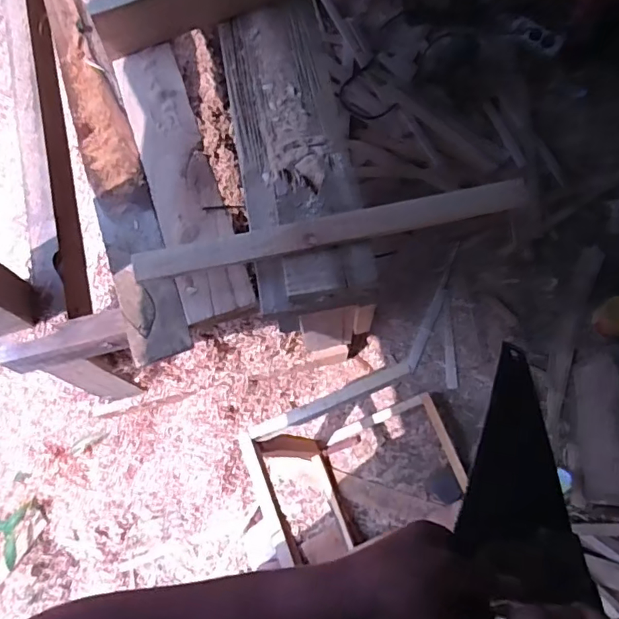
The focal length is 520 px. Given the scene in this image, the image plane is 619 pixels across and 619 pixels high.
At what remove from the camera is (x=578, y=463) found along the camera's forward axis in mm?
1234

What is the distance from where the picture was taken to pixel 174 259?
0.645 metres

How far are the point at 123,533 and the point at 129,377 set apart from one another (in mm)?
595

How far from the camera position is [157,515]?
4.449ft

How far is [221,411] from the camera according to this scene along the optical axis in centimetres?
124.4

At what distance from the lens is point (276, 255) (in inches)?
25.93

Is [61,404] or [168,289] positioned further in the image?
[61,404]

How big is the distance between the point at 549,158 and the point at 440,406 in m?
0.746

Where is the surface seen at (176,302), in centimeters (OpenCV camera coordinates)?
(-17.3, -0.9, 67.5)

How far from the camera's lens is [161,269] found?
64.3 cm

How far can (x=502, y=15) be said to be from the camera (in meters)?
1.633

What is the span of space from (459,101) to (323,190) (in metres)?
0.992

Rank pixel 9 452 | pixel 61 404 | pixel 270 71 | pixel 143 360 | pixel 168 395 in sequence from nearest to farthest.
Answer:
1. pixel 143 360
2. pixel 270 71
3. pixel 168 395
4. pixel 61 404
5. pixel 9 452

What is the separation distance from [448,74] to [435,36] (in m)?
0.161

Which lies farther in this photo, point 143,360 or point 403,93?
point 403,93

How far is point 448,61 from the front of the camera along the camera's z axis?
1502mm

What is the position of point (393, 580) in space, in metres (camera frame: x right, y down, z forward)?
(0.058, 0.189, 0.361)

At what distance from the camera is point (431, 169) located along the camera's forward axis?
146.6 cm

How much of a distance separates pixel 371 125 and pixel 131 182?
0.960m

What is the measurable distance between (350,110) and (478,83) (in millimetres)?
377

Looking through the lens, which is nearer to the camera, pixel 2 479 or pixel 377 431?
pixel 377 431

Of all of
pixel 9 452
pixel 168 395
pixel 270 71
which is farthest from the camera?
pixel 9 452

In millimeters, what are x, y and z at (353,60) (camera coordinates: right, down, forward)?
(132, -749, 1556)
